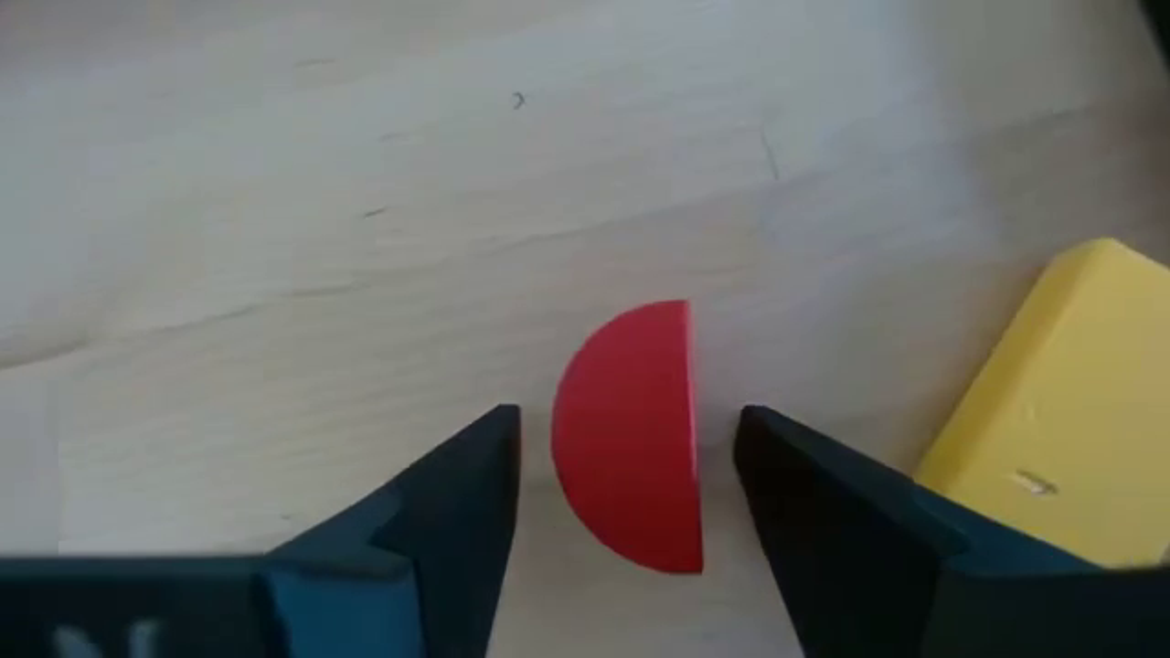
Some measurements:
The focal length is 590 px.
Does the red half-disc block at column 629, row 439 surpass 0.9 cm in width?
Yep.

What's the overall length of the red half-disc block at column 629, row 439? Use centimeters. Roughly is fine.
It's about 4 cm long.

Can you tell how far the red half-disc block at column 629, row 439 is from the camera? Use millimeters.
Approximately 86 mm.

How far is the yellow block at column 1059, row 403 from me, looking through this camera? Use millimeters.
88 mm, roughly.

